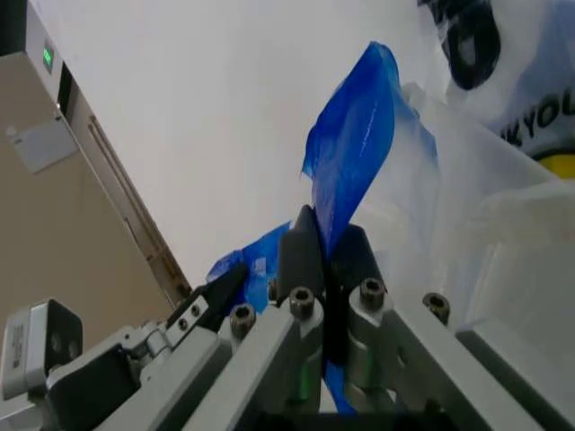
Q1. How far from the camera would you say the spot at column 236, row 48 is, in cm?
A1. About 46.6 cm.

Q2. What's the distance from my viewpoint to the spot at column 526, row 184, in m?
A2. About 0.293 m.

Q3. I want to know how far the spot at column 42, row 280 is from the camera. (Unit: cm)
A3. About 159.6 cm.

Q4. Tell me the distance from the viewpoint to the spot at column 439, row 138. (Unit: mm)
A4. About 319 mm.

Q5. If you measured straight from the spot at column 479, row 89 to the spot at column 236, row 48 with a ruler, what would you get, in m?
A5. About 0.342 m.

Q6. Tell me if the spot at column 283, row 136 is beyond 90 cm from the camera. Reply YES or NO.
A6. NO.

